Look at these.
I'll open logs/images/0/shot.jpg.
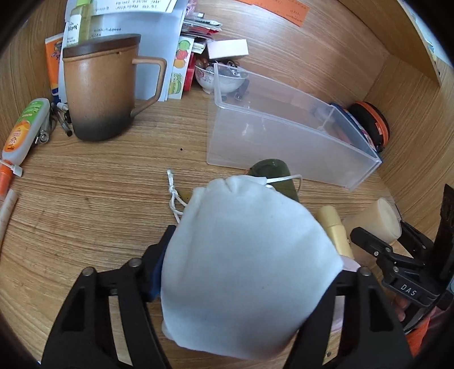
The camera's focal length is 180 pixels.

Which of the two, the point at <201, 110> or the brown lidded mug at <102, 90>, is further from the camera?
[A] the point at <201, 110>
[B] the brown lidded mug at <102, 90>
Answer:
A
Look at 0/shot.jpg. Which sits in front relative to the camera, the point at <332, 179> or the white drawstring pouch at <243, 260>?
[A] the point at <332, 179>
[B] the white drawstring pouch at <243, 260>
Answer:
B
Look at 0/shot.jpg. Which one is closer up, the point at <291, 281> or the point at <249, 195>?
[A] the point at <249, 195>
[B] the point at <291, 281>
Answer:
B
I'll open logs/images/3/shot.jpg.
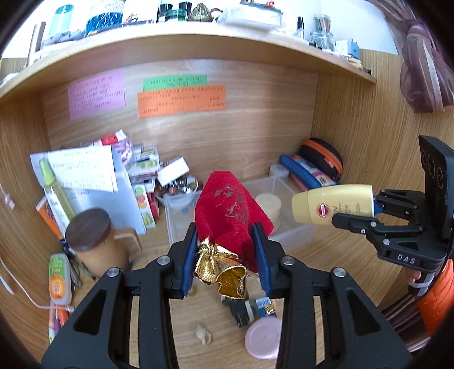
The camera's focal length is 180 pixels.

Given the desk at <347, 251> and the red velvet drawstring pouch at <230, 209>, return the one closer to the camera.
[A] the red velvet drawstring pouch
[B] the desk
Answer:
A
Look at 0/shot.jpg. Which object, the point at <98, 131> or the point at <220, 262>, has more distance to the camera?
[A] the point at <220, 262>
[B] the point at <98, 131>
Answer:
B
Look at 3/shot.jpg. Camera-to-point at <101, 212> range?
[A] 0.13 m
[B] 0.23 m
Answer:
B
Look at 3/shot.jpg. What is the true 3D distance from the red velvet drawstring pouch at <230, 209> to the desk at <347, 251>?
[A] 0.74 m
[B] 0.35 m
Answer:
B
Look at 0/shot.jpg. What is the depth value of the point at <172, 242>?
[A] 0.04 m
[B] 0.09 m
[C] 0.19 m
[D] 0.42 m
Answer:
B
